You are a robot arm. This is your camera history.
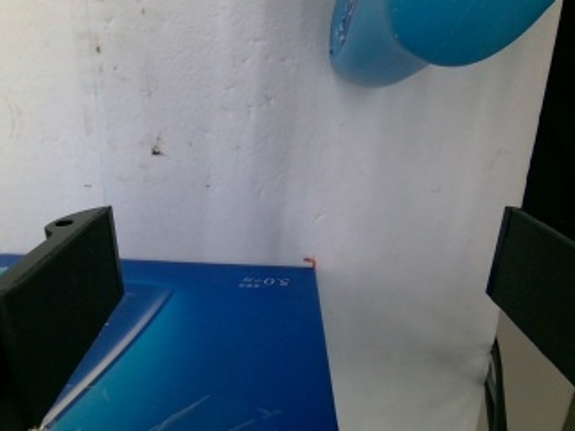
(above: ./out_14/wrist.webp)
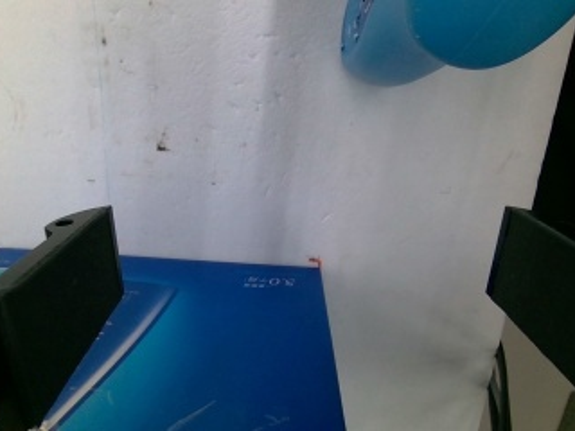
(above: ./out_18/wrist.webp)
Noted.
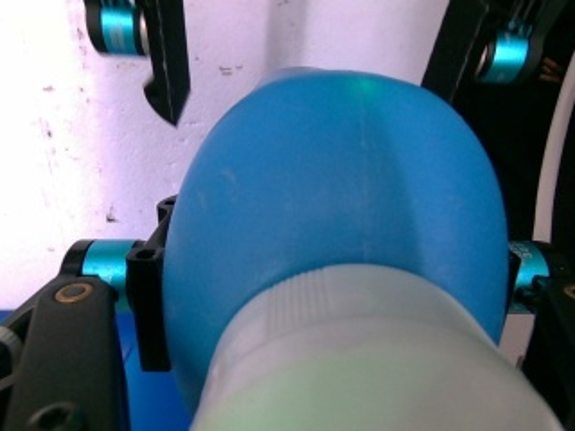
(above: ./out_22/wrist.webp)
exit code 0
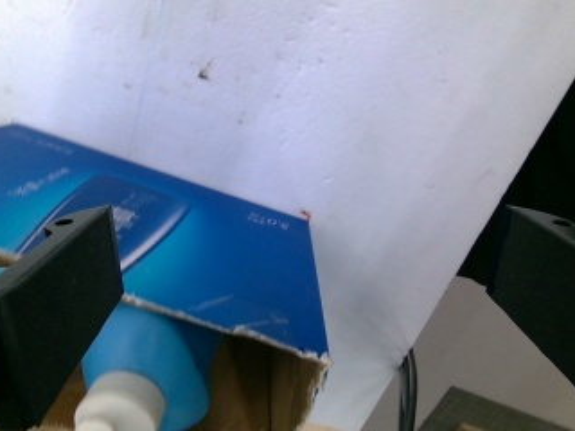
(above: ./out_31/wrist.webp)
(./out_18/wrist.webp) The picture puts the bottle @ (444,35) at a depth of 108 mm.
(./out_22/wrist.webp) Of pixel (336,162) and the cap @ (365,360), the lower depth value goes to the cap @ (365,360).
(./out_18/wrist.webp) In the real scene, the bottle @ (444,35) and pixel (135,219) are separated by 234 mm, point to point.
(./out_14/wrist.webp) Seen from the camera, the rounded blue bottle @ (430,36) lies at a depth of 112 mm.
